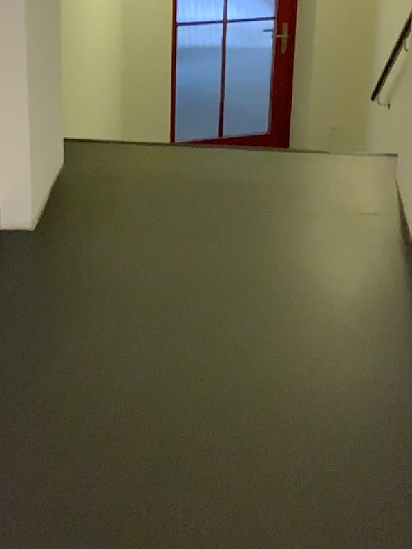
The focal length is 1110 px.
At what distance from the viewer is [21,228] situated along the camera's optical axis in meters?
3.57

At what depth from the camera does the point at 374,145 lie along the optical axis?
14.8 feet

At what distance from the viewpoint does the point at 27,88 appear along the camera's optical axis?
3.49 metres

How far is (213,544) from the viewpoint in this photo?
2.33 meters

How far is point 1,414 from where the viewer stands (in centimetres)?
269

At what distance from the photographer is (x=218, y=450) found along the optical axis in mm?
2603

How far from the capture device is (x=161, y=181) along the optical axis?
399 cm

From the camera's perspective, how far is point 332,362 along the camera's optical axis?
2973mm

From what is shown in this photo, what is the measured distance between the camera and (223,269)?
3409mm

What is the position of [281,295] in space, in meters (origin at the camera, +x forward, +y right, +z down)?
(3.28, 0.22, 0.06)
